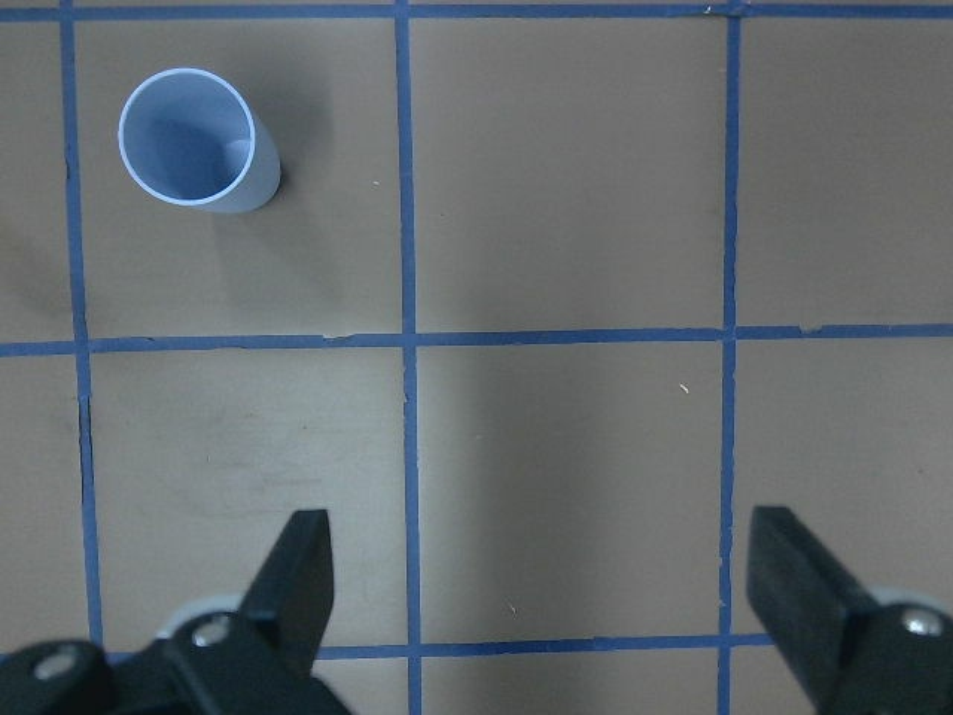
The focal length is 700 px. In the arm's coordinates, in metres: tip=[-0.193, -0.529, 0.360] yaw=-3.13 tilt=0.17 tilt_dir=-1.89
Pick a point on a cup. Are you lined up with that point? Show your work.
Cup: pixel (197, 148)
Spot straight below the gripper: (489, 384)
Error right in the picture ≈ -0.201 m
Error up in the picture ≈ 0.169 m
Picture right, in the arm's axes = (cos(yaw), sin(yaw)) = (cos(-3.13), sin(-3.13)) = (-1.000, -0.012)
Picture up, in the arm's axes = (-sin(yaw), cos(yaw)) = (0.012, -1.000)
Move = error right × picture right + error up × picture up = -0.201 × (-1.000, -0.012) + 0.169 × (0.012, -1.000) = (0.203, -0.167) m
New position = tip + move = (-0.193, -0.529) + (0.203, -0.167) = (0.010, -0.696) m
Length of the move = √(0.203² + (-0.167)²) = 0.263 m
Lined up (within 0.02 m)? 0.263 ≥ 0.02, so no
